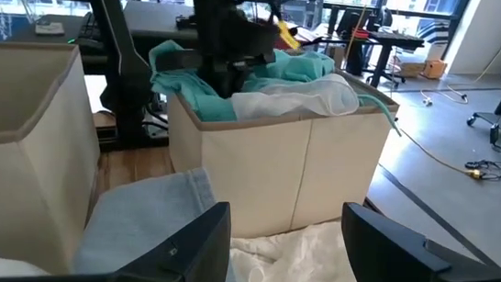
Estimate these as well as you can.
What's the straight-line gap from fingertip to the white garment at (x=285, y=264), in m?
=> 0.287 m
